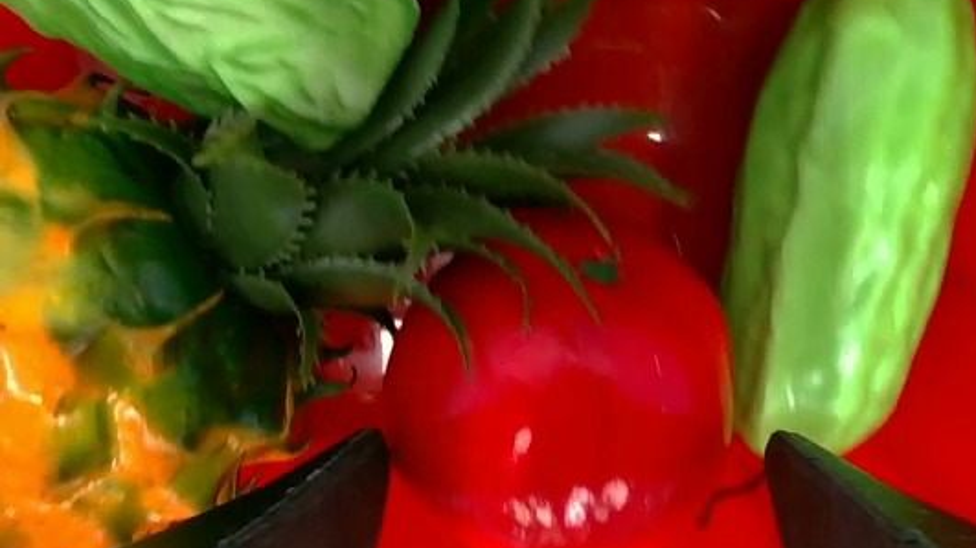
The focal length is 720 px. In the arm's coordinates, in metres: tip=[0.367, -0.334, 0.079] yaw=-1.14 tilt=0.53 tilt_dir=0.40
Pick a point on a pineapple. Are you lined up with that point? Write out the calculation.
Pineapple: at (111, 337)
Spot straight below the gripper: (581, 454)
Gap right in the image ≈ -0.079 m
Gap up in the image ≈ 0.031 m
Image right, in the arm's axes = (cos(yaw), sin(yaw)) = (cos(-1.14), sin(-1.14)) = (0.418, -0.909)
Image up, in the arm's axes = (-sin(yaw), cos(yaw)) = (0.909, 0.418)
Move = gap right × image right + gap up × image up = -0.079 × (0.418, -0.909) + 0.031 × (0.909, 0.418) = (-0.005, 0.085) m
Goal = tip + move = (0.367, -0.334) + (-0.005, 0.085) = (0.362, -0.249) m
Length of the move = √((-0.005)² + 0.085²) = 0.085 m
Lined up (within 0.02 m)? 0.085 ≥ 0.02, so no
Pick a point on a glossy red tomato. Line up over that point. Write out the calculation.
Glossy red tomato: at (552, 429)
Spot straight below the gripper: (581, 454)
Gap right in the image ≈ -0.006 m
Gap up in the image ≈ 0.011 m
Image right, in the arm's axes = (cos(yaw), sin(yaw)) = (cos(-1.14), sin(-1.14)) = (0.418, -0.909)
Image up, in the arm's axes = (-sin(yaw), cos(yaw)) = (0.909, 0.418)
Move = gap right × image right + gap up × image up = -0.006 × (0.418, -0.909) + 0.011 × (0.909, 0.418) = (0.007, 0.010) m
Goal = tip + move = (0.367, -0.334) + (0.007, 0.010) = (0.374, -0.324) m
Length of the move = √(0.007² + 0.010²) = 0.012 m
Lined up before moving (within 0.02 m)? 0.012 < 0.02, so yes
